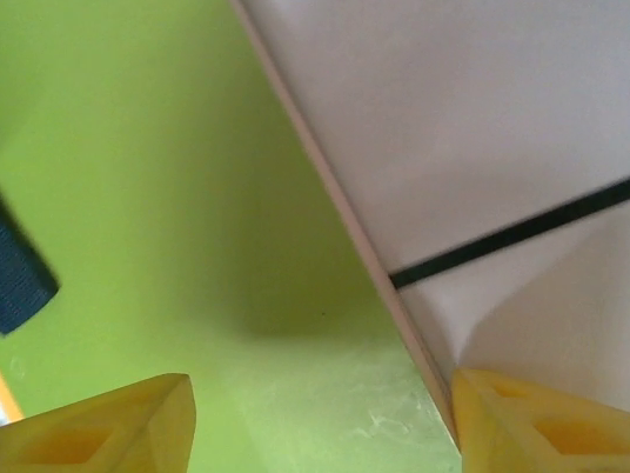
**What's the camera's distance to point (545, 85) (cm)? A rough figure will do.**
~8 centimeters

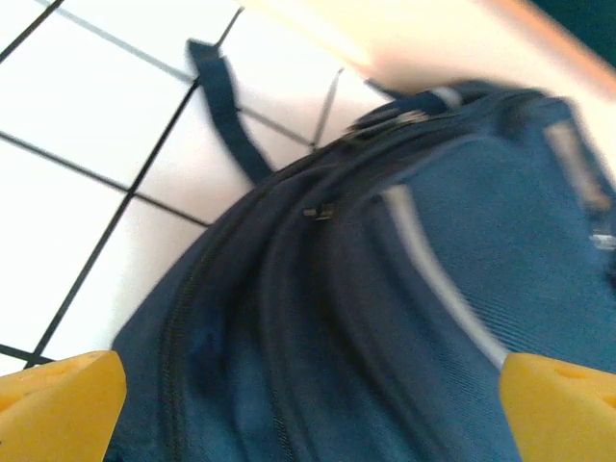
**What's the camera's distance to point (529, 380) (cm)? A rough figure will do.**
~8 centimeters

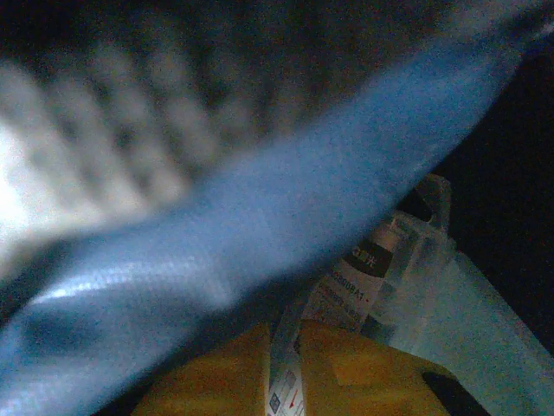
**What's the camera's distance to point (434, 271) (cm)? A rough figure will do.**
~9 centimeters

